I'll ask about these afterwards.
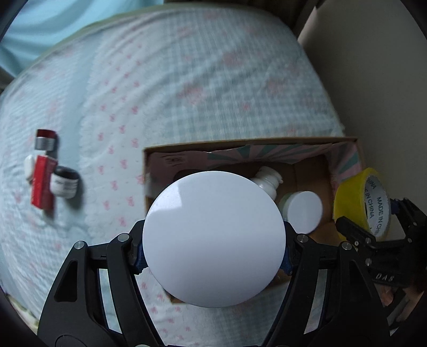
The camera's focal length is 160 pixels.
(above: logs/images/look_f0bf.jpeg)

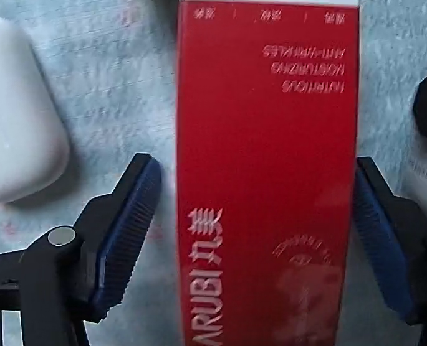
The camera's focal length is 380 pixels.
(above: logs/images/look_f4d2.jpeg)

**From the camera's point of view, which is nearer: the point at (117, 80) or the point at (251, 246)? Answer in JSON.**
{"estimate": "point at (251, 246)"}

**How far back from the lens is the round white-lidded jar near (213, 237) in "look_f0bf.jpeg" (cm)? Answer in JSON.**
{"estimate_cm": 7.0}

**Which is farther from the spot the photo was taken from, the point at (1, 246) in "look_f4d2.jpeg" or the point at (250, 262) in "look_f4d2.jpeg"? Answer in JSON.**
{"estimate": "point at (1, 246) in \"look_f4d2.jpeg\""}

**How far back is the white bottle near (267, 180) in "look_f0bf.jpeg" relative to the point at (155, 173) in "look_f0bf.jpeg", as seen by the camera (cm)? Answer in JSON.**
{"estimate_cm": 5.3}

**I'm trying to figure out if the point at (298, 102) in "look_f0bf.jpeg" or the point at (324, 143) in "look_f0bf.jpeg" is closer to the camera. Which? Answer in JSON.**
{"estimate": "point at (324, 143) in \"look_f0bf.jpeg\""}

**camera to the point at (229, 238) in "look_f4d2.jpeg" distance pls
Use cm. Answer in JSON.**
{"estimate_cm": 8.8}

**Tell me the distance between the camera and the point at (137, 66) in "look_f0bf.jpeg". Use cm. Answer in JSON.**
{"estimate_cm": 27.1}

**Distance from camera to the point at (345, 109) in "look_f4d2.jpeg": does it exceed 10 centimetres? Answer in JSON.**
{"estimate": false}

